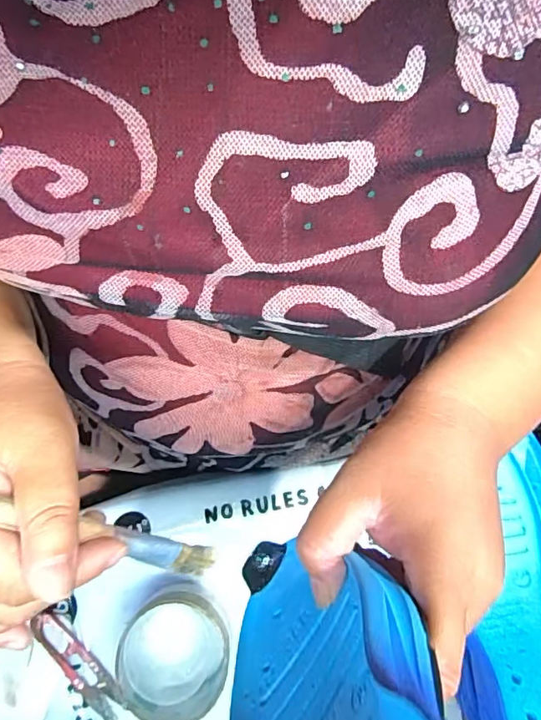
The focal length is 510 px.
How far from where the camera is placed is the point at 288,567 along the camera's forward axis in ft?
0.915

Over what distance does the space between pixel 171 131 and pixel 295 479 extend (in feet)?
1.157

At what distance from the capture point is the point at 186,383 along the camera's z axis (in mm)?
304

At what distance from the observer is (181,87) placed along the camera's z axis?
165 mm

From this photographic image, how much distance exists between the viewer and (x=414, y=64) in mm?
150

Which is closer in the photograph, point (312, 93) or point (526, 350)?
point (312, 93)

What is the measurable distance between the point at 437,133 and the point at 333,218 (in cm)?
4.3

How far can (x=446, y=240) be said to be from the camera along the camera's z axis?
0.189 metres

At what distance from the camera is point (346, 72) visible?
0.157 m

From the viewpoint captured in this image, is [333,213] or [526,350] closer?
[333,213]

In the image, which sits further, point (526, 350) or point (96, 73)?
point (526, 350)

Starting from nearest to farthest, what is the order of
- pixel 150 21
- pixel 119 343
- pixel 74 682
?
pixel 150 21, pixel 119 343, pixel 74 682

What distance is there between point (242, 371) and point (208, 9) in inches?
7.40

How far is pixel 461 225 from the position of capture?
0.613 feet

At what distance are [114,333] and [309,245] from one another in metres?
0.151

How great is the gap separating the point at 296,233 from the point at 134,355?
0.489 ft

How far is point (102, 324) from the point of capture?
29.2 cm

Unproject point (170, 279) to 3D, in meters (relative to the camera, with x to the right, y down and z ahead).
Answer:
(-0.043, -0.036, 0.217)

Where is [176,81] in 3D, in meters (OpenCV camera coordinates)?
(-0.032, -0.095, 0.164)

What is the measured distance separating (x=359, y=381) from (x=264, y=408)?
63 mm

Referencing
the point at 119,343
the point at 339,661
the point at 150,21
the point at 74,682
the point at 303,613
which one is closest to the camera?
the point at 150,21

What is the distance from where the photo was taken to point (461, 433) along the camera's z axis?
24.0 centimetres

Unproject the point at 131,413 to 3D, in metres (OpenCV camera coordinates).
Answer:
(-0.091, 0.033, 0.330)
